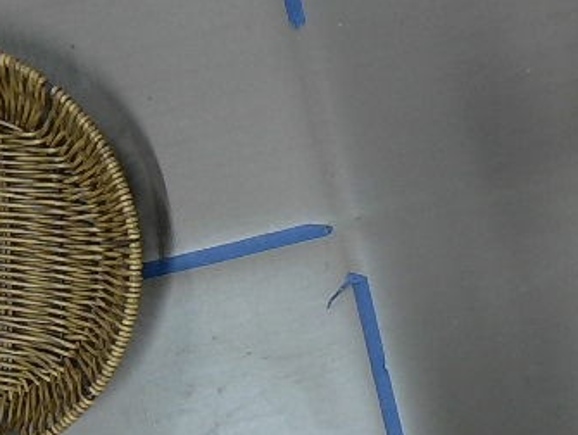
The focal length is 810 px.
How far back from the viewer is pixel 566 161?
0.464m

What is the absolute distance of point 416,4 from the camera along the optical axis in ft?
1.551

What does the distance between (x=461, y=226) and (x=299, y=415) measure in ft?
0.497

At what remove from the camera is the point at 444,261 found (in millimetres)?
475

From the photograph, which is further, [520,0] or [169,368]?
[169,368]

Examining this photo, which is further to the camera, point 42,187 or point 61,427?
point 42,187

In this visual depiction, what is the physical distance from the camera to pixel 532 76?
18.31 inches

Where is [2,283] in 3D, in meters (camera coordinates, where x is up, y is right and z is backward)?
(-0.041, -0.171, -0.505)

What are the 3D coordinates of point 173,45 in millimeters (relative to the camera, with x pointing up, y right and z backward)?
(100, -67, -493)

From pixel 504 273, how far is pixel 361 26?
0.167m

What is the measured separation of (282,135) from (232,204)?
2.00 inches

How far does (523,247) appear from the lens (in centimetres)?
46.9

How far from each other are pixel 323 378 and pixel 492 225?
138mm

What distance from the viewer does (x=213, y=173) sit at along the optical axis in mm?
492

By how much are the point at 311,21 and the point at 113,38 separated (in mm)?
117

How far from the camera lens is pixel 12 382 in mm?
504

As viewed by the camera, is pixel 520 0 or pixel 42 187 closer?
pixel 520 0

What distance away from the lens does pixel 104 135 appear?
500 mm

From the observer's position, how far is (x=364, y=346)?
483 millimetres

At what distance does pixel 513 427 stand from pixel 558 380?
39mm

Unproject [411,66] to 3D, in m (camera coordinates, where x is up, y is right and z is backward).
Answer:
(0.088, 0.072, -0.474)
